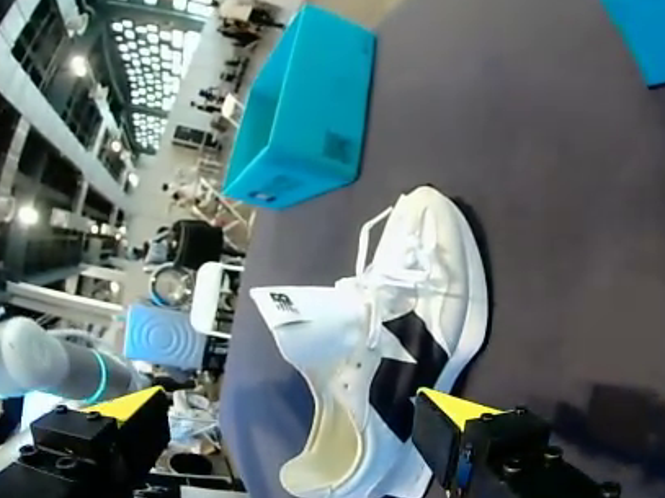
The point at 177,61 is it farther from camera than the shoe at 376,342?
yes
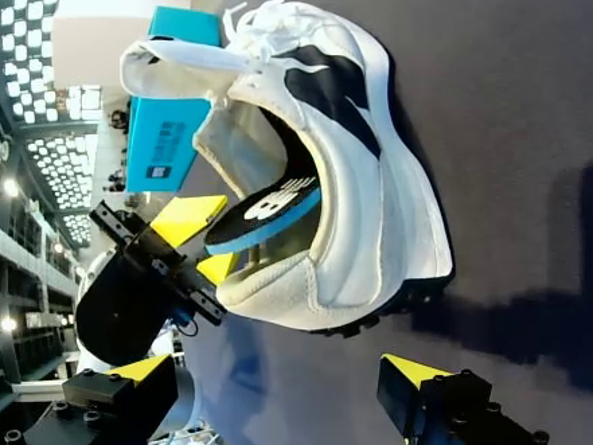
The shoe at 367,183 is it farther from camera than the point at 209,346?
no
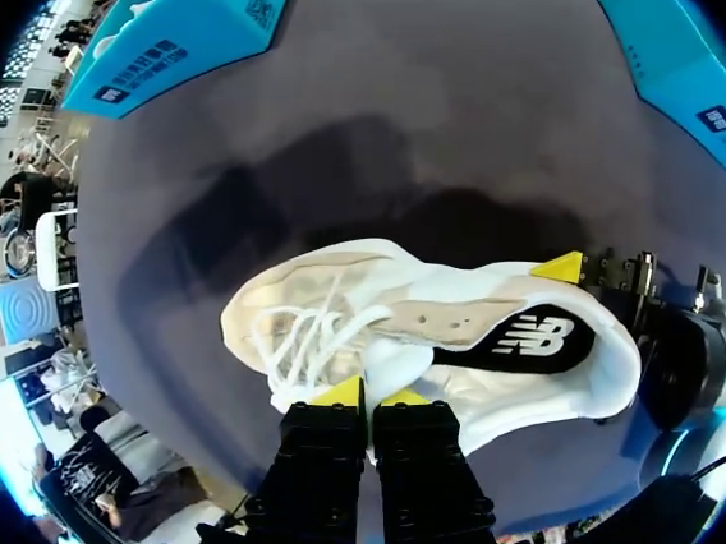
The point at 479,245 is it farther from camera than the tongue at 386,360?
yes
